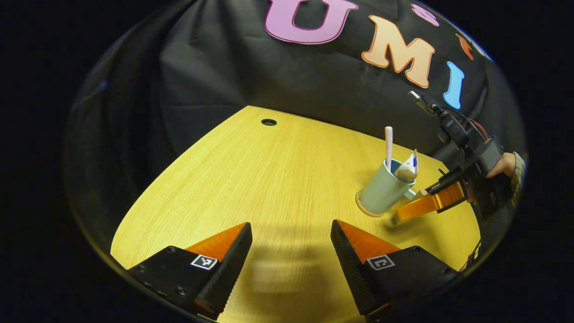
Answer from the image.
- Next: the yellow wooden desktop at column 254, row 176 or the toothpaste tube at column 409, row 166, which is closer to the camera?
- The toothpaste tube is nearer.
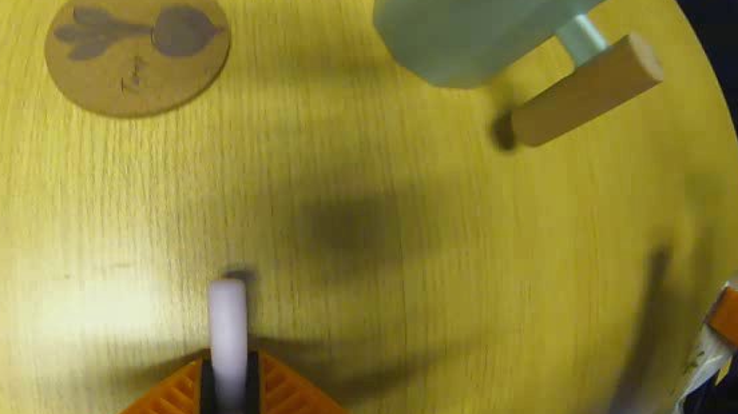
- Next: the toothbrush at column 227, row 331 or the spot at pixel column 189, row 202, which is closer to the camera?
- The toothbrush at column 227, row 331 is nearer.
